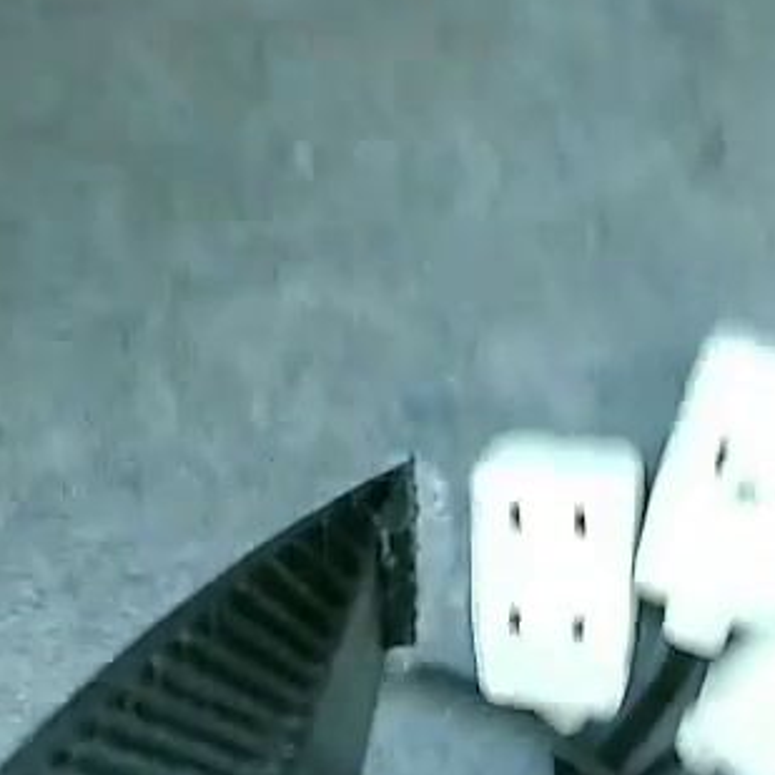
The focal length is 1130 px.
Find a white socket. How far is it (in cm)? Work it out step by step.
Pixel: (558, 565)
Opposite edges: (471, 576), (634, 587)
Size in the image = sqrt((634 - 471)^2 + (587 - 576)^2) = 163 px
Physical size: about 3.0 cm
Distance from the camera = focal length * physical size / size in the image = 1130 * 3.0 / 163 = 20.8 cm
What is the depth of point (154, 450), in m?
0.24
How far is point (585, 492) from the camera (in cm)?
20.0
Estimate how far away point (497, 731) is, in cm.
23.1
